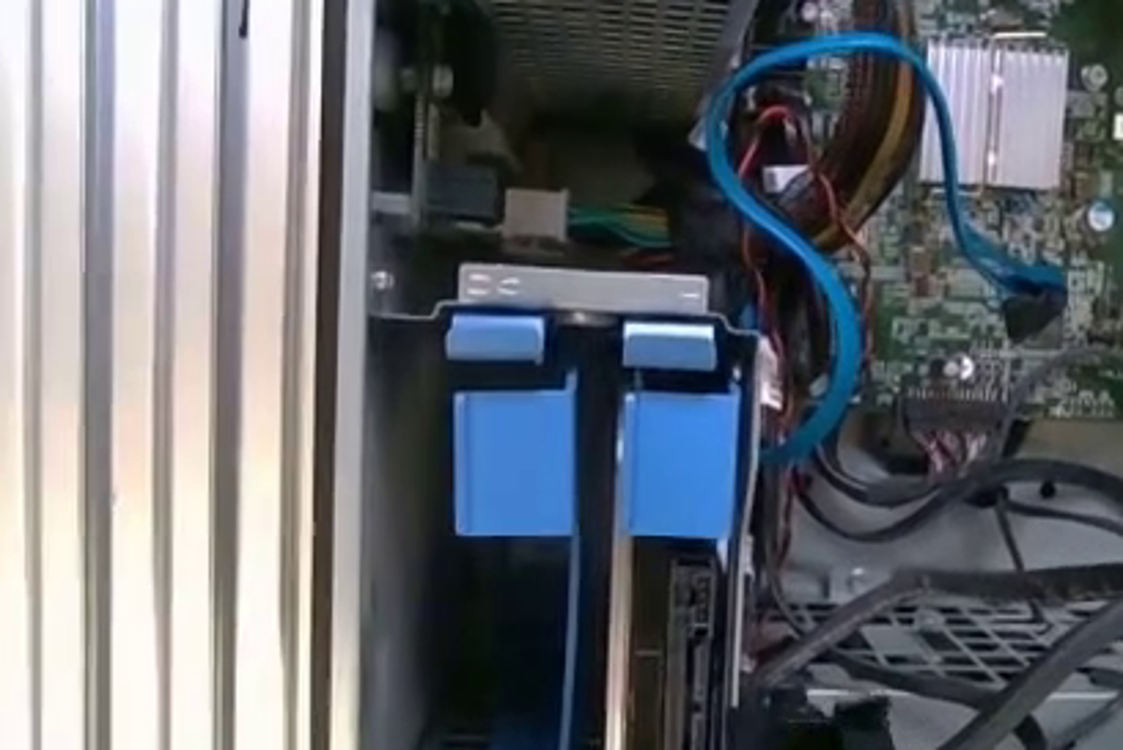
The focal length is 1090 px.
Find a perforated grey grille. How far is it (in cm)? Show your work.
Location: (610, 45)
Opposite edges: (498, 35), (731, 51)
Span in pixels = √((731 - 498)² + (51 - 35)²) = 234 px
Actual span ≈ 4.9 cm
Distance from the camera = focal length · actual span / span in pixels = 1090 · 4.9 / 234 = 22.8 cm
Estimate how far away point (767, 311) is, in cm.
26.4
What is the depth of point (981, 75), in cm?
32.6
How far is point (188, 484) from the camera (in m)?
0.34
